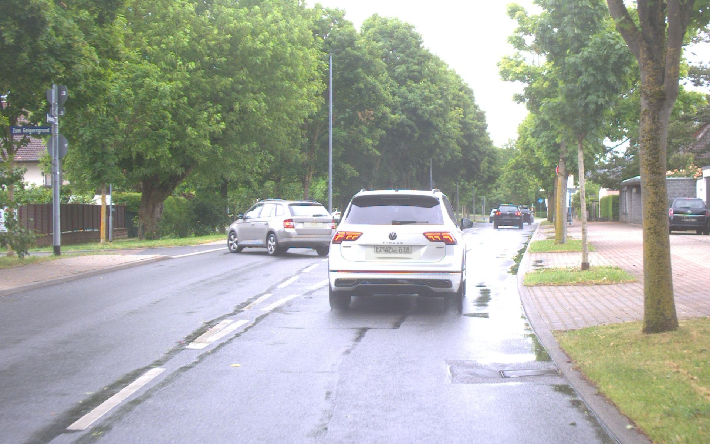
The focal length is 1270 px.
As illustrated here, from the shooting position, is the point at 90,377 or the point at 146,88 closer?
the point at 90,377

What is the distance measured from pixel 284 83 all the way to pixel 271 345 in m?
42.5

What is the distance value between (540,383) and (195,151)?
4159cm

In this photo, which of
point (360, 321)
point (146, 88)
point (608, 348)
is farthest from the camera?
point (146, 88)

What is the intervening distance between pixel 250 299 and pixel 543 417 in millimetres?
10124

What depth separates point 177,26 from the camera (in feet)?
161

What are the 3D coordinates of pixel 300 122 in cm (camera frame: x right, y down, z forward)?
(-248, -448, 6017)

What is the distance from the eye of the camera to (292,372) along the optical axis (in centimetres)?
1093

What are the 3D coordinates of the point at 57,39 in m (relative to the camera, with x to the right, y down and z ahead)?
(-4.98, -3.00, 21.41)

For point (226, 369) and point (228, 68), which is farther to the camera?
point (228, 68)

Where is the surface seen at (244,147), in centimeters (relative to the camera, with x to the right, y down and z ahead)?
(-446, -286, 5209)

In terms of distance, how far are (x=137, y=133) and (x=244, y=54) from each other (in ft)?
26.9

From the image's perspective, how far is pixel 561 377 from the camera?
35.3ft

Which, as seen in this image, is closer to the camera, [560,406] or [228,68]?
[560,406]

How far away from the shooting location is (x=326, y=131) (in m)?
65.4

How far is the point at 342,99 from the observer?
214 feet

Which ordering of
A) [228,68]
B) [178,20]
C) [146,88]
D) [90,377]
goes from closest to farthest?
[90,377] < [146,88] < [178,20] < [228,68]

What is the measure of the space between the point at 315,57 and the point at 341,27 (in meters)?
11.1

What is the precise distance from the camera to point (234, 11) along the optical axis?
50.2 m

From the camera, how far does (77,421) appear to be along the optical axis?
8.40 m

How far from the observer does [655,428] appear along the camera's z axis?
8.07 metres

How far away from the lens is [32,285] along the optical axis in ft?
64.3

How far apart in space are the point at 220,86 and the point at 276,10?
4.65 meters
